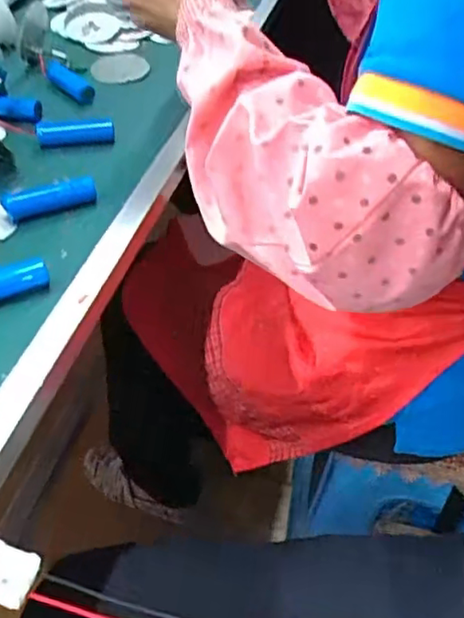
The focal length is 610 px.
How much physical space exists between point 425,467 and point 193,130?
1.341 feet

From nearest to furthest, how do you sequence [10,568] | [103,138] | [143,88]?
[10,568] < [103,138] < [143,88]

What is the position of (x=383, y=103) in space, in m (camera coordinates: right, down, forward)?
(0.078, -0.106, 0.310)

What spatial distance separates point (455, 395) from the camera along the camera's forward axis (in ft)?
1.68

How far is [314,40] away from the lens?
0.72 metres

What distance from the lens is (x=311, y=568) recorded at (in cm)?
45.9

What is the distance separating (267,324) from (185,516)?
622mm

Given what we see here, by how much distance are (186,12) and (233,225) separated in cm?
17.1

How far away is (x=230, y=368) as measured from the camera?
0.60 metres

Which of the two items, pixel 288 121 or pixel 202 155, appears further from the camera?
pixel 202 155

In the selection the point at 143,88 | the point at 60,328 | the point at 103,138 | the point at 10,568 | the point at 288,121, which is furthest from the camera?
the point at 143,88

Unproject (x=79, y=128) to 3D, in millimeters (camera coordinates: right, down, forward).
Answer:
(-133, -157, 534)

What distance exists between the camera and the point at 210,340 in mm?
631

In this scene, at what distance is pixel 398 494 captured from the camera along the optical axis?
642mm

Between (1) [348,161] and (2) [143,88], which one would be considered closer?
(1) [348,161]

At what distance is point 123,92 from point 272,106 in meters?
0.34

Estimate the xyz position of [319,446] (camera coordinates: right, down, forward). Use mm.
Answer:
(86, 136, 594)

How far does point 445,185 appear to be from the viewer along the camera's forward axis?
0.31 meters

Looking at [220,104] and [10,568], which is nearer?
[10,568]

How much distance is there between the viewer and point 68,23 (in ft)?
2.45

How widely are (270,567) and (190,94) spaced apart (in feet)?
1.15

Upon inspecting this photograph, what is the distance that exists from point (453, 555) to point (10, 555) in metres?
0.32

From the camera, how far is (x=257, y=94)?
0.36 meters
